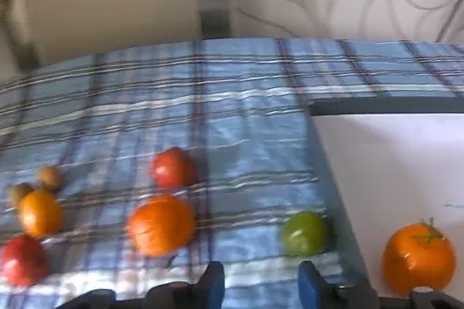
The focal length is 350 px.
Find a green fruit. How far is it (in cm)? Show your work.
Location: (303, 233)
Edges: (281, 233), (328, 233)
Size in pixels = 328 - 281 = 47 px
Actual size ≈ 2.7 cm
Distance from the camera = focal length × actual size / size in pixels = 350 × 2.7 / 47 = 20.1 cm
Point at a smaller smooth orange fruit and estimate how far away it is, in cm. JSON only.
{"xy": [40, 214], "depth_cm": 20.8}
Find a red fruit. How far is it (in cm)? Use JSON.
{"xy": [24, 265], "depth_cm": 17.5}
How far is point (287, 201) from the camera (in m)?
0.237
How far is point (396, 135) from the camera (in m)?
0.276
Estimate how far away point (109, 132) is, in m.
0.320
